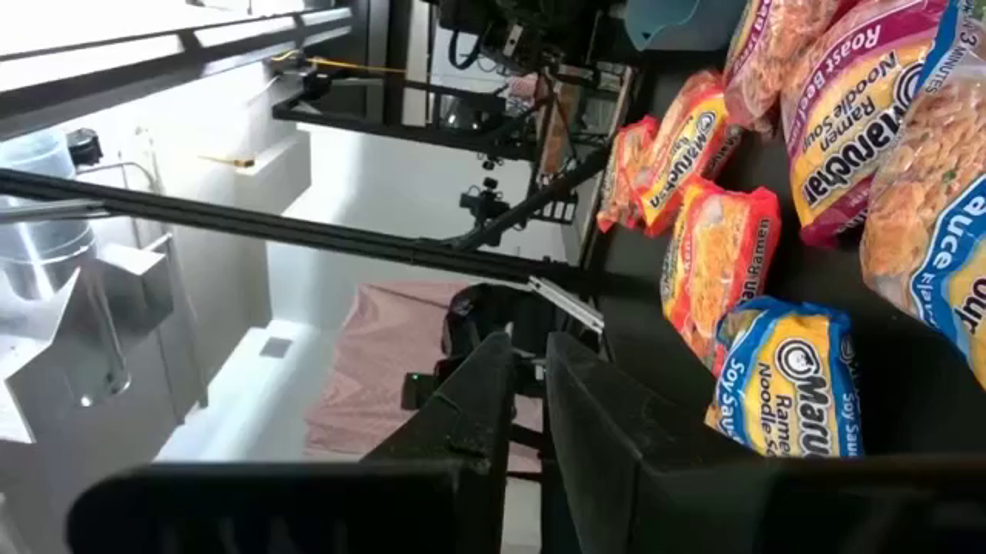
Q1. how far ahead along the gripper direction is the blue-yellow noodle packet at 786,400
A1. About 110 mm

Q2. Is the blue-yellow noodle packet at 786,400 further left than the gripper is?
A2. No

